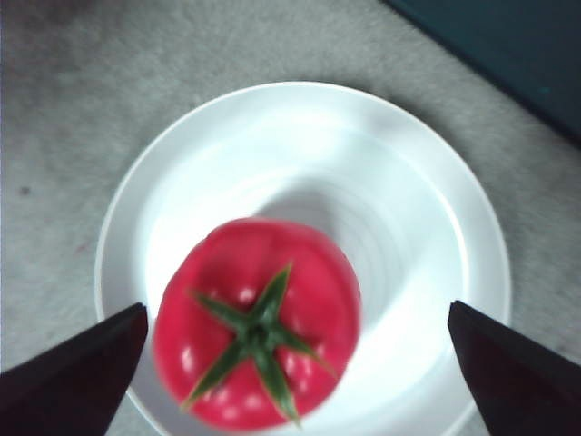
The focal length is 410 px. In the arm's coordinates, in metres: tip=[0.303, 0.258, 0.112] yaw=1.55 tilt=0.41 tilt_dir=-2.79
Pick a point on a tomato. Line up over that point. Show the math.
Tomato: at (257, 331)
Going straight down, the gripper lands at: (304, 309)
Offset right in the picture ≈ -0.014 m
Offset up in the picture ≈ -0.005 m
Picture right, in the arm's axes = (cos(yaw), sin(yaw)) = (cos(1.55), sin(1.55)) = (0.021, 1.000)
Picture up, in the arm's axes = (-sin(yaw), cos(yaw)) = (-1.000, 0.021)
Move = offset right · picture right + offset up · picture up = -0.014 · (0.021, 1.000) + (-0.005) · (-1.000, 0.021) = (0.005, -0.014) m
New position = tip + move = (0.303, 0.258) + (0.005, -0.014) = (0.308, 0.244) m
Length of the move = √(0.005² + (-0.014)²) = 0.015 m
Lined up to begin with (within 0.02 m)? 0.015 < 0.02, so yes
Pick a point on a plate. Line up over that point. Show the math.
Plate: at (325, 156)
Going straight down, the gripper lands at: (304, 309)
Offset right in the picture ≈ 0.001 m
Offset up in the picture ≈ 0.059 m
Picture right, in the arm's axes = (cos(yaw), sin(yaw)) = (cos(1.55), sin(1.55)) = (0.021, 1.000)
Picture up, in the arm's axes = (-sin(yaw), cos(yaw)) = (-1.000, 0.021)
Move = offset right · picture right + offset up · picture up = 0.001 · (0.021, 1.000) + 0.059 · (-1.000, 0.021) = (-0.059, 0.002) m
New position = tip + move = (0.303, 0.258) + (-0.059, 0.002) = (0.244, 0.260) m
Length of the move = √((-0.059)² + 0.002²) = 0.059 m
Lined up to begin with (within 0.02 m)? 0.059 ≥ 0.02, so no
